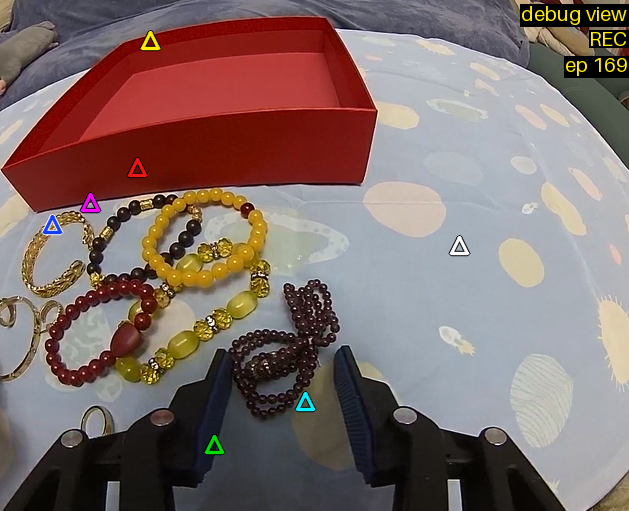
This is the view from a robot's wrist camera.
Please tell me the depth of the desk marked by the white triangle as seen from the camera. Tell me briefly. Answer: About 6.4 inches from the camera.
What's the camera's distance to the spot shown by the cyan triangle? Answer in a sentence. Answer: It's about 4.5 inches away.
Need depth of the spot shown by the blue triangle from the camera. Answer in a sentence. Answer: The depth is 6.1 inches.
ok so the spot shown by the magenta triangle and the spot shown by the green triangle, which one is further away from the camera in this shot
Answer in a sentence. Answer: The spot shown by the magenta triangle is farther.
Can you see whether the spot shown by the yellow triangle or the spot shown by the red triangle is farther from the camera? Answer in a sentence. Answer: The farther one is the spot shown by the yellow triangle.
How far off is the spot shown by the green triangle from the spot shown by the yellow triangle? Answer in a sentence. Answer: I'd say 15.7 inches.
